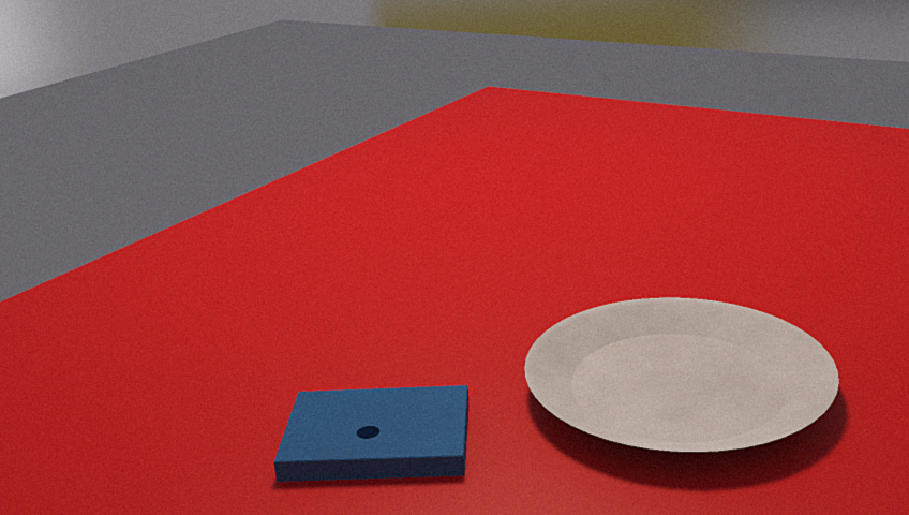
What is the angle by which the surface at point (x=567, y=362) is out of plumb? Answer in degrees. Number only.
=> 64
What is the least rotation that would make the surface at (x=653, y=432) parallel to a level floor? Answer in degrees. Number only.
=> 1
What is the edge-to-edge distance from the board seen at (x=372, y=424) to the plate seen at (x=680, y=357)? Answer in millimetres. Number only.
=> 32
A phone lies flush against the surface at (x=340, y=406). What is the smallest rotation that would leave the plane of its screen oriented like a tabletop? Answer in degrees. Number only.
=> 0
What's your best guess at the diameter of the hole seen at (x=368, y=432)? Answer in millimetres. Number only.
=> 12
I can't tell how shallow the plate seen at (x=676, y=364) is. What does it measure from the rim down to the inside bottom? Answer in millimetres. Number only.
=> 12
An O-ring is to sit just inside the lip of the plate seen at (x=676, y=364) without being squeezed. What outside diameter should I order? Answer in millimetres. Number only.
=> 162
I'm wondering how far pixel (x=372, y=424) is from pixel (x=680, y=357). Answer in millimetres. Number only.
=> 183
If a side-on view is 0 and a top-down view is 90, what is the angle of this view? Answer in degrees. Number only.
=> 23
